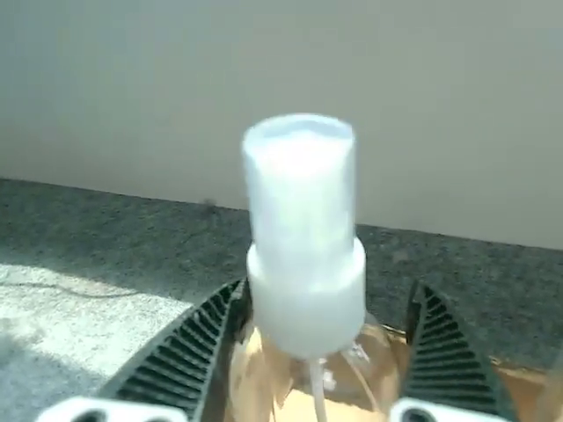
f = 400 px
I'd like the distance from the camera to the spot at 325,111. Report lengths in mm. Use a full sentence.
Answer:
The estimated depth of the spot at 325,111 from the camera is 256 mm.
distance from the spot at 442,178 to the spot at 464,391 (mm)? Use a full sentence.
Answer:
Measured point to point, the spot at 442,178 and the spot at 464,391 are 192 mm apart.
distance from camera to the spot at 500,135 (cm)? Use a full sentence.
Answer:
Along the camera's viewing axis, the spot at 500,135 is 22.8 cm out.
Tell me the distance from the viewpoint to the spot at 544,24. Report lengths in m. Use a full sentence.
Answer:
The spot at 544,24 lies at roughly 0.193 m from the camera.
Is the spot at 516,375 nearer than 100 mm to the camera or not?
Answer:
no
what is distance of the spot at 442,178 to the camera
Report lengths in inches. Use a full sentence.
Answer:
Seen from the camera, the spot at 442,178 lies at a depth of 9.9 in.
